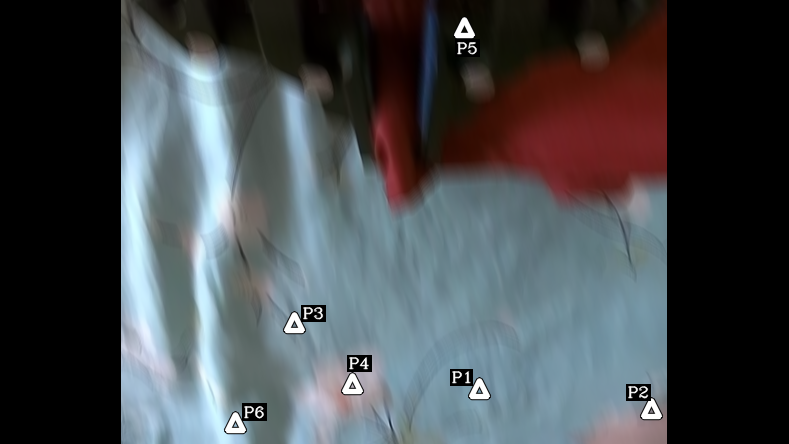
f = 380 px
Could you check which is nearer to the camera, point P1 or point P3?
Point P3, it seems.
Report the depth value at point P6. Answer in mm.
Close to 207 millimetres.
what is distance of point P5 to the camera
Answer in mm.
It's roughly 65 millimetres from the lens.
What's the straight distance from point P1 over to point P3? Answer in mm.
Just about 134 millimetres.
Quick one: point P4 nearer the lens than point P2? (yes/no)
Yes
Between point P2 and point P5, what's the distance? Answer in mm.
About 376 millimetres.
